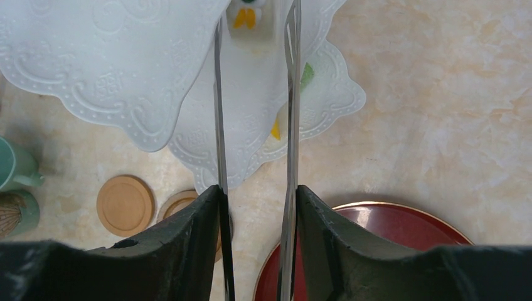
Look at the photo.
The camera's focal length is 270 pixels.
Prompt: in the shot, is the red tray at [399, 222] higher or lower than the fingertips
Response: Lower

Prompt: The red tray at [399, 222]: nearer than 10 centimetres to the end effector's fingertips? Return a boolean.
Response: False

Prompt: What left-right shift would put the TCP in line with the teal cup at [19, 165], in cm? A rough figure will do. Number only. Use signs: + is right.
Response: -33

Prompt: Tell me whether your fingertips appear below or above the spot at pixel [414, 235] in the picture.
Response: Above

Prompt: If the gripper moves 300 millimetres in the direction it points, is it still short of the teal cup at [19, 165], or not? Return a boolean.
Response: False

